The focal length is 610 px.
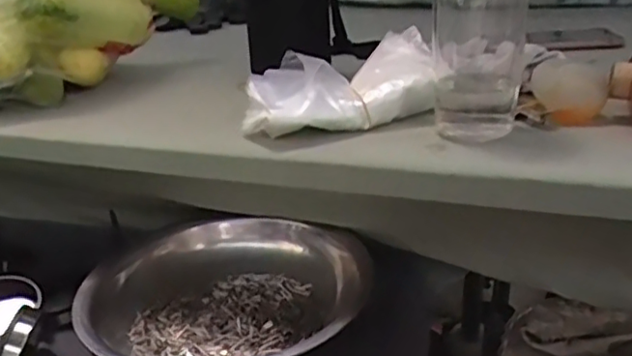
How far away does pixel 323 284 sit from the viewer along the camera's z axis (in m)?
0.588

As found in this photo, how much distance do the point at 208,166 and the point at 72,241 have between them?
302mm

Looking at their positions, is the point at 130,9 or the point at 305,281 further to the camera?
the point at 130,9

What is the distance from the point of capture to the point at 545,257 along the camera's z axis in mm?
563

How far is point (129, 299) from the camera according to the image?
0.564 metres

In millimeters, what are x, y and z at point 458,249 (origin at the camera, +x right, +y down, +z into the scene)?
(139, 69, 597)

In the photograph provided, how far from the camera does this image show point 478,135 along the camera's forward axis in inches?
19.12

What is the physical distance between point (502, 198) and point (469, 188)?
23mm

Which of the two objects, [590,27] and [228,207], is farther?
[590,27]

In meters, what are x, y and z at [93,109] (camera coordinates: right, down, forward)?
(-0.233, -0.071, 0.640)

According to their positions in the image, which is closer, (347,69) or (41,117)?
(41,117)

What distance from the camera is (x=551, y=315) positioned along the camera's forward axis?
2.138 feet

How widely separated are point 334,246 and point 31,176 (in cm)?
45.2

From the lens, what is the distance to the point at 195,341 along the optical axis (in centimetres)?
54.7

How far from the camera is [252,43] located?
671 millimetres

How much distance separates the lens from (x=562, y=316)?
2.129 ft

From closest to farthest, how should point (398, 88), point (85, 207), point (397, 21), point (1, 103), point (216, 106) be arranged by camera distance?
point (398, 88), point (216, 106), point (1, 103), point (85, 207), point (397, 21)

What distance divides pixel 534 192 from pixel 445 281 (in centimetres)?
28.8

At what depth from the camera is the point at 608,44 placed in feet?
2.513

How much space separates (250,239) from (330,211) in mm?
96

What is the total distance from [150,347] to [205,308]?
0.221 feet

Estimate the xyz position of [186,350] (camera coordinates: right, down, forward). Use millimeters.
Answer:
(-114, 152, 539)

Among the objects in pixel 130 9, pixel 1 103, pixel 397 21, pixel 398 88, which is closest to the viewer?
pixel 398 88
